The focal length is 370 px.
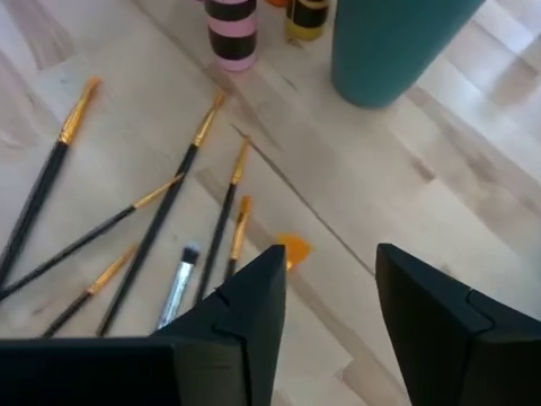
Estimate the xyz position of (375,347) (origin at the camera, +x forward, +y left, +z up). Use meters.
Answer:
(0.219, -0.064, -0.088)

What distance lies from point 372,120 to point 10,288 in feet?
0.835

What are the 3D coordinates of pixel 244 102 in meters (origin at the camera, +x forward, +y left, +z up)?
(0.270, 0.019, 0.074)

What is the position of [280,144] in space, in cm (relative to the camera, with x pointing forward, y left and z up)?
(26.0, -0.7, 4.1)

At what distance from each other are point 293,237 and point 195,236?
6.2 centimetres

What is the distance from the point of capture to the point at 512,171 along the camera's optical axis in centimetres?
26.0

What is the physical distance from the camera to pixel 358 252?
23.7cm

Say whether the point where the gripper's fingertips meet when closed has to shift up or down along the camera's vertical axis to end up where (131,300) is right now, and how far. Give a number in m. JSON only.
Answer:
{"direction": "down", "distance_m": 0.040}

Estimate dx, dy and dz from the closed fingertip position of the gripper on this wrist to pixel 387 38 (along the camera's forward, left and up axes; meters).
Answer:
(0.081, -0.041, 0.105)

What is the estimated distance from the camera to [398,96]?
10.20 inches

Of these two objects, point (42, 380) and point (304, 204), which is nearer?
point (42, 380)

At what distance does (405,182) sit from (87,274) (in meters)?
0.214

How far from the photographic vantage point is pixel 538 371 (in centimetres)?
4.3

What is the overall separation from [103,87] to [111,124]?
0.102 ft

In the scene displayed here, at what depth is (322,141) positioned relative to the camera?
26.2 centimetres

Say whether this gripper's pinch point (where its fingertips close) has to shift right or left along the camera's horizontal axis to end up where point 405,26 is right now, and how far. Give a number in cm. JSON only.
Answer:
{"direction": "right", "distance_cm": 4.6}

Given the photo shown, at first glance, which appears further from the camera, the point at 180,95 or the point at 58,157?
the point at 180,95

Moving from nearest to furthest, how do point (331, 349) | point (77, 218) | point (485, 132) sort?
point (331, 349) < point (77, 218) < point (485, 132)

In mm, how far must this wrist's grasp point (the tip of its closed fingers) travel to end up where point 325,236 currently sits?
133

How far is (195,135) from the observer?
25.8cm

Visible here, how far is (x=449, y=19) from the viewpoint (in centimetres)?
16.9

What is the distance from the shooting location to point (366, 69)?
22.3 cm

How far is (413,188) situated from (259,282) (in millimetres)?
204

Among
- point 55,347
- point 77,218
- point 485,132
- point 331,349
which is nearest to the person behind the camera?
point 55,347

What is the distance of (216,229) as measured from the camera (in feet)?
0.782

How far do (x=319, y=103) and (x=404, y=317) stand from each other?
0.701 feet
